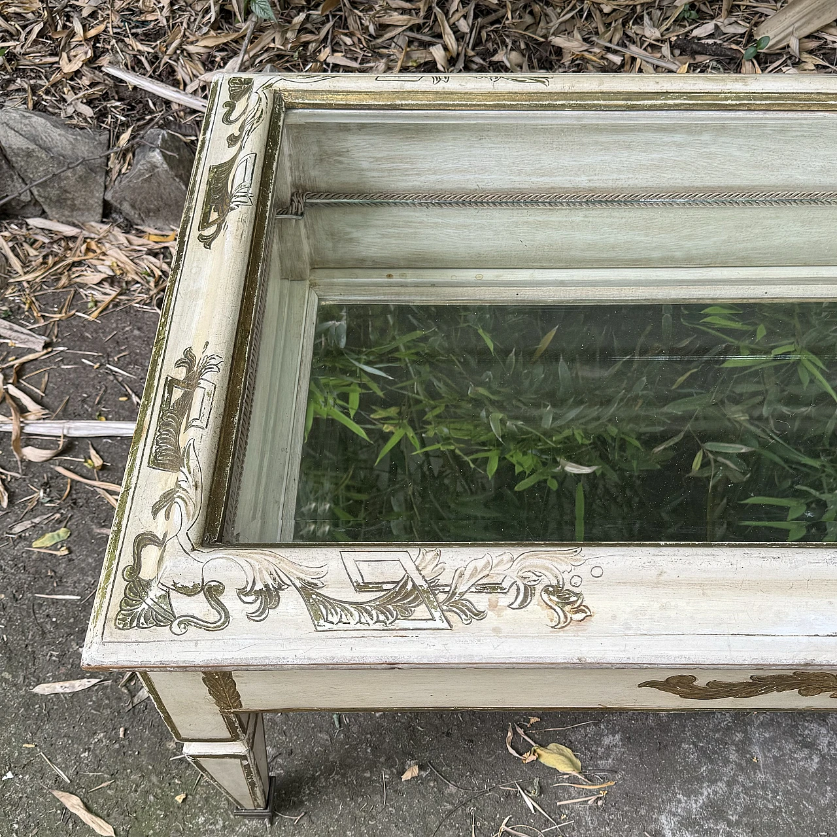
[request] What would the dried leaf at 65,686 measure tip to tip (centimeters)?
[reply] 9.0cm
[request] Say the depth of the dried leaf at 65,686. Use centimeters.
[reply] 140.6cm
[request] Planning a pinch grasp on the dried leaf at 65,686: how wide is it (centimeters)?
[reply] 1.7cm
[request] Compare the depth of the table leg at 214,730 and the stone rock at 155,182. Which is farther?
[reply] the stone rock
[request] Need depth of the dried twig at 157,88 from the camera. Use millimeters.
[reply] 1795mm
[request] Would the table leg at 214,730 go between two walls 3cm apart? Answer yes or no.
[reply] no
